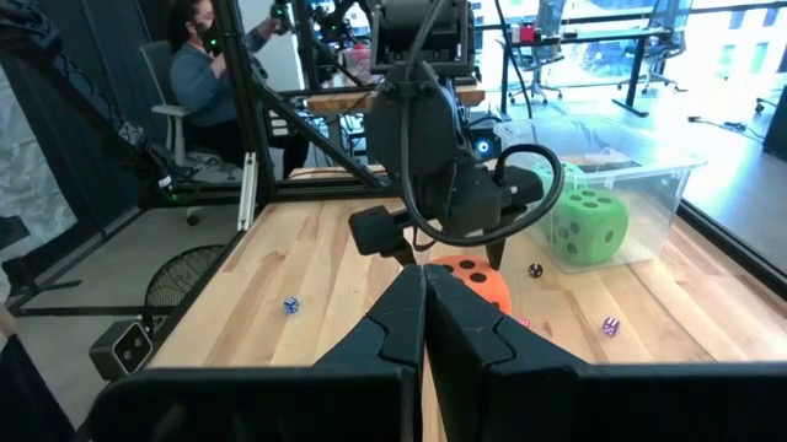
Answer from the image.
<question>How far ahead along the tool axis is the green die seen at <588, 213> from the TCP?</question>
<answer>362 millimetres along the approach axis.</answer>
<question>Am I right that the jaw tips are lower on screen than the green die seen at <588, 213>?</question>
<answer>Yes.</answer>
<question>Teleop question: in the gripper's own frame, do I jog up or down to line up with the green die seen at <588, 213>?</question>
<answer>Move down.</answer>
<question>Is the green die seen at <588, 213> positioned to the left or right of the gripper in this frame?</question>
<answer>Pretty sure it's right.</answer>
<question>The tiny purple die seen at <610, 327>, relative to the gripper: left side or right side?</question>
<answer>That's right.</answer>
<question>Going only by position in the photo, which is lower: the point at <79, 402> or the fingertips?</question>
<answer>In the photo, the point at <79, 402> appears lower than the fingertips.</answer>
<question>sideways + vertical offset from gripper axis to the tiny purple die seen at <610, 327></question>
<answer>It's 224 millimetres right and 205 millimetres down.</answer>
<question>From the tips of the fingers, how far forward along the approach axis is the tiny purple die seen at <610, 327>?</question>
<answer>Roughly 264 millimetres ahead of the tips.</answer>
